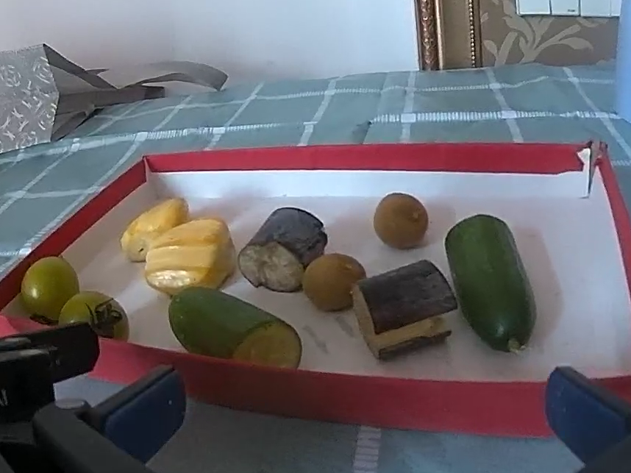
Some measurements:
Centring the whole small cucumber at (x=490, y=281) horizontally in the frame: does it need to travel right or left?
Left.
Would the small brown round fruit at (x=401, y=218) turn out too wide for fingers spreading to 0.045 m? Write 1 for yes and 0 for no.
0
